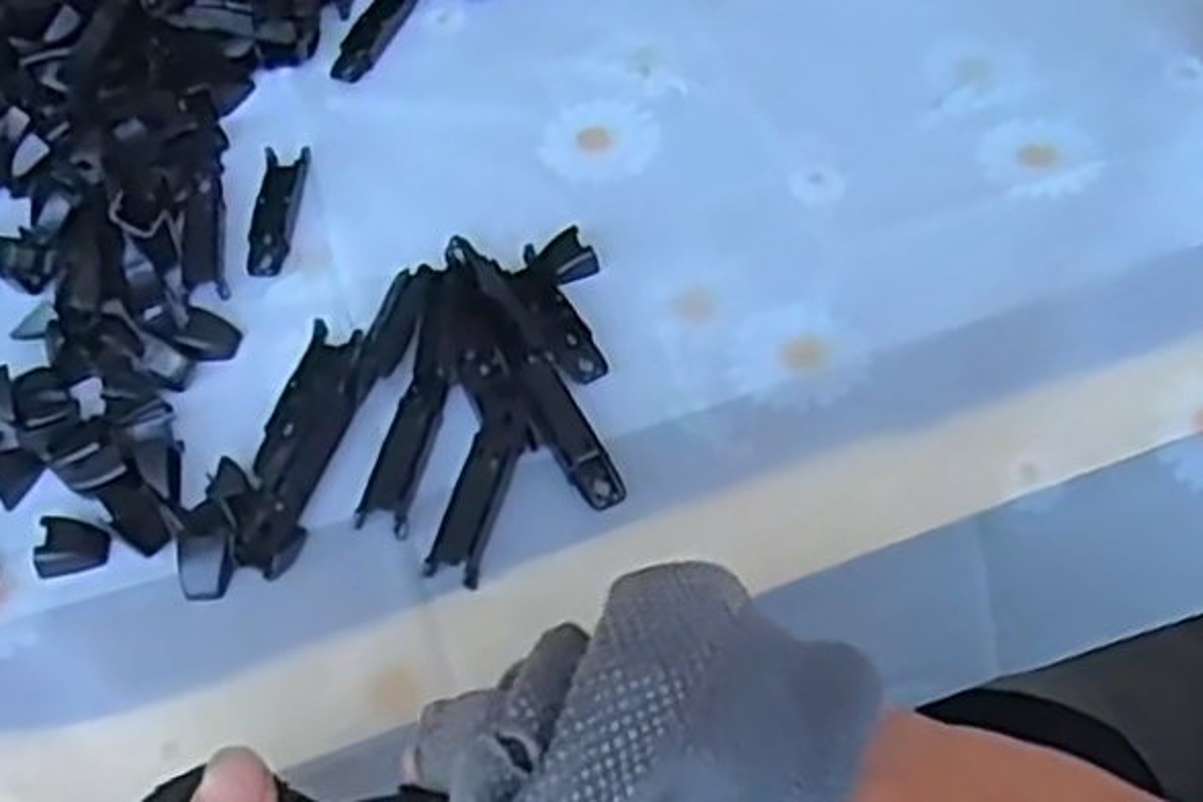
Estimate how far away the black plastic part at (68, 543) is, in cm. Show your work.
Edges: (33, 549), (110, 549)
True span ~ 2.6 cm
Apparent span = 110 - 33 = 77 px
Focal length ~ 1220 px
Depth = focal length * true span / apparent span = 1220 * 2.6 / 77 = 41.2 cm
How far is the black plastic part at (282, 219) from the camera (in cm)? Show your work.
Edges: (301, 148), (276, 275)
True span ~ 5.3 cm
Apparent span = sqrt((301 - 276)**2 + (275 - 148)**2) = 129 px
Depth = focal length * true span / apparent span = 1220 * 5.3 / 129 = 50.1 cm
